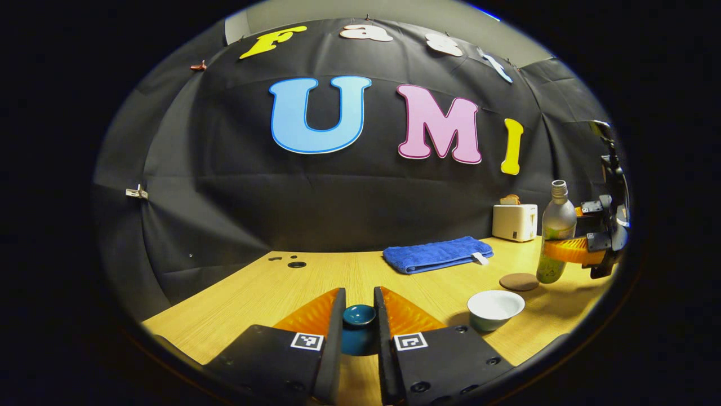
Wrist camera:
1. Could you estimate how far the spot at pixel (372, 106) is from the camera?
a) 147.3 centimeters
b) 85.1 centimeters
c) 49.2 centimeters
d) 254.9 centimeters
c
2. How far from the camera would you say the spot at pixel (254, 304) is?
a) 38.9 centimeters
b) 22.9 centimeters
b
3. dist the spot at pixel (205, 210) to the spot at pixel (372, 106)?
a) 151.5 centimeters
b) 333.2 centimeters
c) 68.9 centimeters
c
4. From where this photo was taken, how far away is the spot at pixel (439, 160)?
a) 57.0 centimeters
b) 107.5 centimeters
a
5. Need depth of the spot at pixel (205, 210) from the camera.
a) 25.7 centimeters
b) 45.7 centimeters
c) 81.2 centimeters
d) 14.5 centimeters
b
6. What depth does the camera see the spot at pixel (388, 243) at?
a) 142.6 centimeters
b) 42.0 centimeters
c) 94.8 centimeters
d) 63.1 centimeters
d
